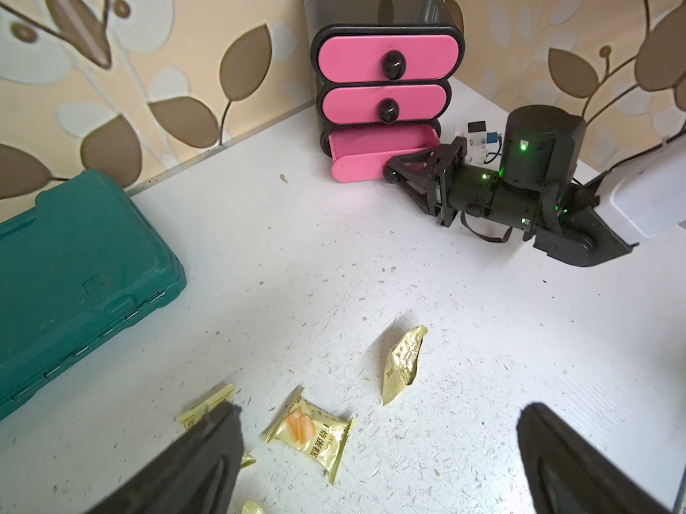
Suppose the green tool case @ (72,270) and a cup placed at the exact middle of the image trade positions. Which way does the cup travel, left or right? left
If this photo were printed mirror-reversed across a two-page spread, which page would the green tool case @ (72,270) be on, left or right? right
